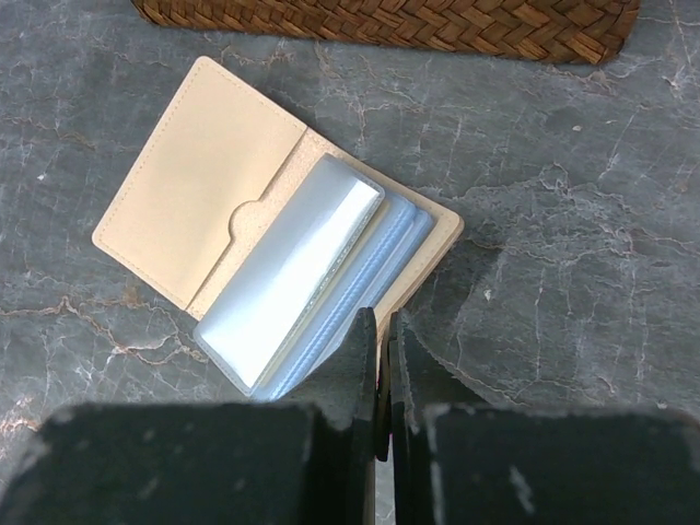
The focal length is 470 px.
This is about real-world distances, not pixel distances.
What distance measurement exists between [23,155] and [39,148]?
0.014 m

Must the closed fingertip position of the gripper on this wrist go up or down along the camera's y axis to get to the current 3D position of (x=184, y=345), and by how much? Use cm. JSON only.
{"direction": "down", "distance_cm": 2.3}

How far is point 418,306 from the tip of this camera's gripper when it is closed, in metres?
0.048

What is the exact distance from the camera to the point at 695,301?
15.6 centimetres

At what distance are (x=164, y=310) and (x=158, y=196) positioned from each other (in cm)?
5.7

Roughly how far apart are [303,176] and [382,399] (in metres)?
0.142

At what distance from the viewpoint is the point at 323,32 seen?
8.75 inches

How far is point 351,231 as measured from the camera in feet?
0.567

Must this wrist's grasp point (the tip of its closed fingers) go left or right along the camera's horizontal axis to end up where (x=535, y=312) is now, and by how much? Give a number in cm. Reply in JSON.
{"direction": "right", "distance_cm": 6.0}

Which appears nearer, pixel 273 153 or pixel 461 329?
pixel 461 329

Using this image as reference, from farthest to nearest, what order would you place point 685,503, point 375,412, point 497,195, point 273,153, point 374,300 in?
point 273,153 > point 497,195 > point 374,300 > point 375,412 > point 685,503

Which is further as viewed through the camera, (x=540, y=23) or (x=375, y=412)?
(x=540, y=23)

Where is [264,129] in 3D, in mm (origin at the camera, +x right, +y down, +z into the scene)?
(-38, -59, 214)

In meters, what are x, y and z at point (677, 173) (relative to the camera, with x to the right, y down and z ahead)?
(0.121, -0.033, 0.164)

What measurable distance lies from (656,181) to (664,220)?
0.050 ft

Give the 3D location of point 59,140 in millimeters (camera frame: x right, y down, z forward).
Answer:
(-171, -72, 294)

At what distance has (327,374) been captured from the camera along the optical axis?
0.305 ft

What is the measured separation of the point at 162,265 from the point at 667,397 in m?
0.214

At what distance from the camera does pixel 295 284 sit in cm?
18.1

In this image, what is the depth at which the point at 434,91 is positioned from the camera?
0.207 m

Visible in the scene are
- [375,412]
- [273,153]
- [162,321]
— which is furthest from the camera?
[162,321]

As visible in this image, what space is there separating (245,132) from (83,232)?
12.3 cm

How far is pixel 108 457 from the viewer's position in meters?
0.033

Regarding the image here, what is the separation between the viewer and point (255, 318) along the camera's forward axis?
188mm

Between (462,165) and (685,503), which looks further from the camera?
(462,165)

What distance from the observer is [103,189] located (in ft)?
0.897

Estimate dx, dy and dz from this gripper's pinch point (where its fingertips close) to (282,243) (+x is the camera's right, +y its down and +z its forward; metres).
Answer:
(-0.038, -0.025, 0.042)
